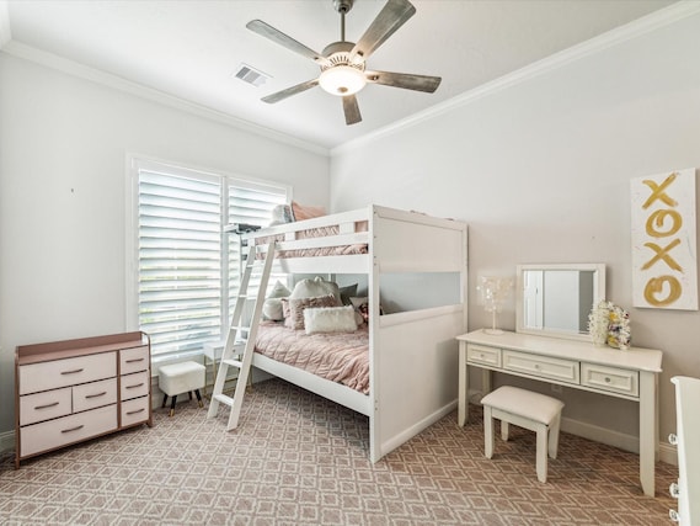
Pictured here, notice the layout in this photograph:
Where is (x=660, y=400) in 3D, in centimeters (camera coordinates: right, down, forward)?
(209, 93, 236)

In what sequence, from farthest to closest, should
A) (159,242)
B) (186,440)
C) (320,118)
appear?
(320,118) > (159,242) > (186,440)

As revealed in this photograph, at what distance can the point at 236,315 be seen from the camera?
3.26 meters

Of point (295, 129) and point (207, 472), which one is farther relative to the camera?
point (295, 129)

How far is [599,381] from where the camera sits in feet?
7.09

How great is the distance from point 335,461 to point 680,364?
7.78 ft

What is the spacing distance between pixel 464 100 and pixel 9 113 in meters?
3.78

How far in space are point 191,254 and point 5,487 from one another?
2.05m

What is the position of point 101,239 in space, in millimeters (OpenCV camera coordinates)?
(-2141, -202, 2772)

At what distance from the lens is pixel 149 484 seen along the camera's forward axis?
79.0 inches

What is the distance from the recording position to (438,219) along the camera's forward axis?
2919mm

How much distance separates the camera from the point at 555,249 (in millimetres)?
2789

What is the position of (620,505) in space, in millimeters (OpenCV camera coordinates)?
(1488, 1338, 1923)

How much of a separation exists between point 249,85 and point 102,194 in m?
1.60

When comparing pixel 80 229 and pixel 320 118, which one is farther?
pixel 320 118

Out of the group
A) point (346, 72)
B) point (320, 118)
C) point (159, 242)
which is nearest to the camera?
point (346, 72)

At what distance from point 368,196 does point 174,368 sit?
2889 mm

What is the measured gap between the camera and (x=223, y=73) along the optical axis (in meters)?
2.80

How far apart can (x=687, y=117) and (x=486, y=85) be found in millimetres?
1436

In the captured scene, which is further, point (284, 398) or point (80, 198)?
point (284, 398)

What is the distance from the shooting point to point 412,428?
2.61 metres

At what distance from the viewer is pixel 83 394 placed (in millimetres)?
2351

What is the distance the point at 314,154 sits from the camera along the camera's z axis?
180 inches
